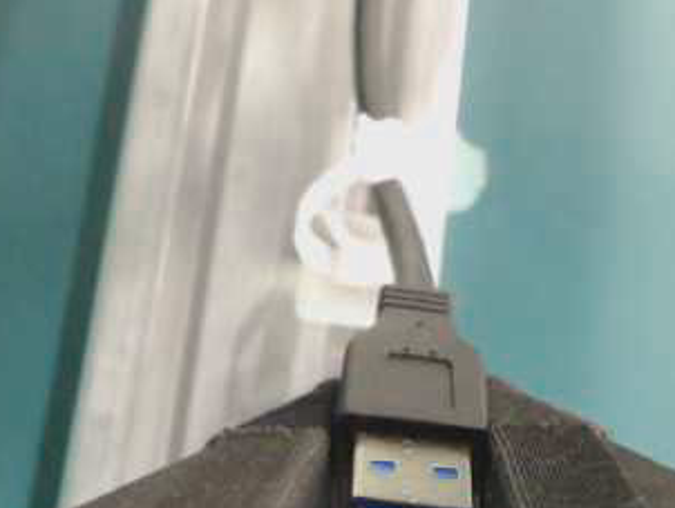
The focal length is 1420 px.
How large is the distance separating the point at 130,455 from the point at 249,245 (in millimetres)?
43

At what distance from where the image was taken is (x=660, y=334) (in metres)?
0.281

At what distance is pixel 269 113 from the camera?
0.268m

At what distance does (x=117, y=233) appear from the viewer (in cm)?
25.5

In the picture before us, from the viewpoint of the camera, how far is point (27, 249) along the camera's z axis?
0.278 meters

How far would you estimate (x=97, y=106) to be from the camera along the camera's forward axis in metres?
0.289

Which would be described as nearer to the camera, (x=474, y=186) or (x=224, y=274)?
(x=224, y=274)

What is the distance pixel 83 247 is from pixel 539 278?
0.089 meters

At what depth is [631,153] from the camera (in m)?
0.295

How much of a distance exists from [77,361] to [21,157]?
43 millimetres

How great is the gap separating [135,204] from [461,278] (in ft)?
0.220

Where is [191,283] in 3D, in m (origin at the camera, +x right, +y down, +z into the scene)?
(-0.026, 0.005, 0.254)

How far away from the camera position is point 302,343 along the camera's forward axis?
0.252 metres

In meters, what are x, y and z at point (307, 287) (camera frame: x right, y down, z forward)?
(-0.005, 0.006, 0.255)

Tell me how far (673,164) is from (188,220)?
10.4 centimetres

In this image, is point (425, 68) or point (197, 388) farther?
point (425, 68)

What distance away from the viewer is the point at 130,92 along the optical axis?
291 millimetres

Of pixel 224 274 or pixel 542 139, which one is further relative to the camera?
pixel 542 139

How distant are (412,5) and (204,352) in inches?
3.31

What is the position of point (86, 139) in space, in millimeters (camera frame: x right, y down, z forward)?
(-49, -22, 287)

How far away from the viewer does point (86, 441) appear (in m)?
0.241
